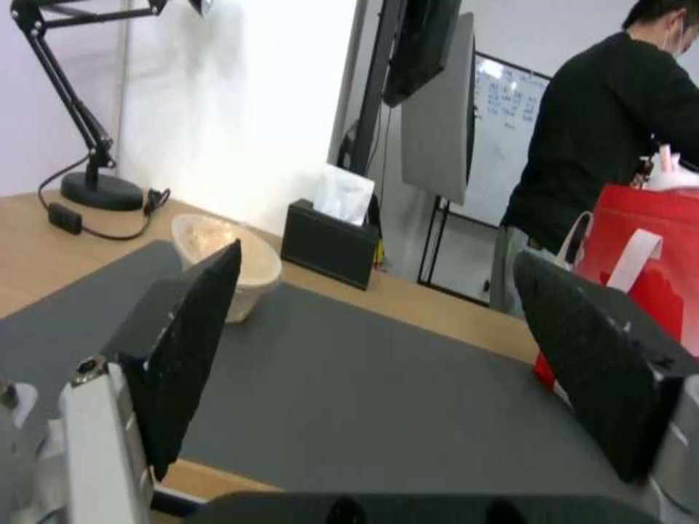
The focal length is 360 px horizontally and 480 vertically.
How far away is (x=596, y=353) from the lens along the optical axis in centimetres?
9.1

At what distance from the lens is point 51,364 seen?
1.045ft

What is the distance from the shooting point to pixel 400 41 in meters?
1.02

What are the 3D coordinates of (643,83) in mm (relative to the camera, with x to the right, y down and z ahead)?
(962, -440, 1128)

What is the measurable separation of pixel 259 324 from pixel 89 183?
0.48 m

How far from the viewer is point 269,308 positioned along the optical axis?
1.800 ft

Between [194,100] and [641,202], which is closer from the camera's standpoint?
[641,202]

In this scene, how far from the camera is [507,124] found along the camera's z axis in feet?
8.75

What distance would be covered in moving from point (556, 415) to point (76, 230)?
0.78 m

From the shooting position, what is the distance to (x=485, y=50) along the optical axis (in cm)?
275.1

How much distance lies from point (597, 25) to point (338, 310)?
312.4 centimetres

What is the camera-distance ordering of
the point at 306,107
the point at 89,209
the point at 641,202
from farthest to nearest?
1. the point at 306,107
2. the point at 89,209
3. the point at 641,202

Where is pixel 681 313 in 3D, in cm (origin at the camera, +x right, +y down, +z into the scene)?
(39.2, 4.3, 40.7)

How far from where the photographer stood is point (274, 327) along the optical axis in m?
0.51

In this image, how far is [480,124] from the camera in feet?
8.86

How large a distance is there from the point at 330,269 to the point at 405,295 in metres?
0.19

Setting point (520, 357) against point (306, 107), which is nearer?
point (520, 357)

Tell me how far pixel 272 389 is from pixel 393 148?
9.363ft

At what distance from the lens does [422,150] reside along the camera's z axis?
80.94 inches

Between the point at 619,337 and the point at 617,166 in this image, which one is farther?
the point at 617,166

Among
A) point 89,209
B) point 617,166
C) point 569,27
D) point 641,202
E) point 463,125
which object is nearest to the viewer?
point 641,202

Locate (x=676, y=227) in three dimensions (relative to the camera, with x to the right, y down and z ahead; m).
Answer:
(0.391, -0.033, 0.412)

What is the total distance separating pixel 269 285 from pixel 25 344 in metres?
0.24
